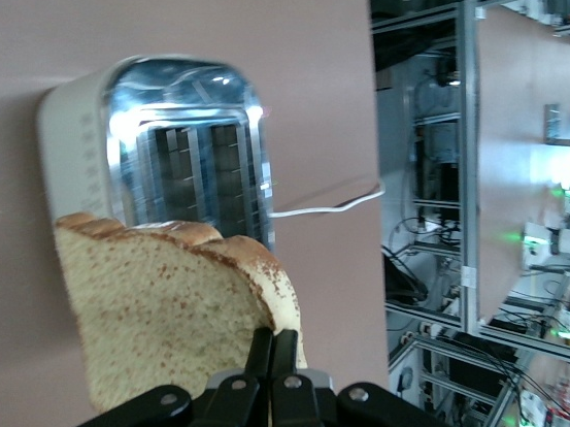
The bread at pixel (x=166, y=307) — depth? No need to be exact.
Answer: 0.18 meters
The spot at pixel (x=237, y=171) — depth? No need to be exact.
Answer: 0.38 meters
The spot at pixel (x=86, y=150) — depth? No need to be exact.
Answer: 0.31 meters
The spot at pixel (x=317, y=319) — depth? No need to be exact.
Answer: 0.76 meters
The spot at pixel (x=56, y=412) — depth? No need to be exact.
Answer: 0.45 meters
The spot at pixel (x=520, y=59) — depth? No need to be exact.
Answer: 1.62 meters
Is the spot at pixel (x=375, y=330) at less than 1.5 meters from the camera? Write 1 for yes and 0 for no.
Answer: 1
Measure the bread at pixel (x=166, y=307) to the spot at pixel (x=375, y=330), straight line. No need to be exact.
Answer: 0.82 meters
